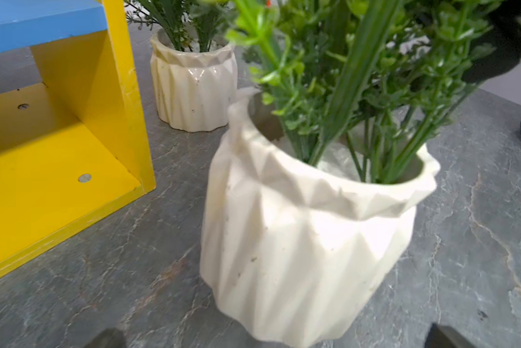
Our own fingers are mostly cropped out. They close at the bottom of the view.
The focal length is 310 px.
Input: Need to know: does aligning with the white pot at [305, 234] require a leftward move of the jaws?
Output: no
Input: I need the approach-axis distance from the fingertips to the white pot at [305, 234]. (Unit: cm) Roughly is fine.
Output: about 3cm
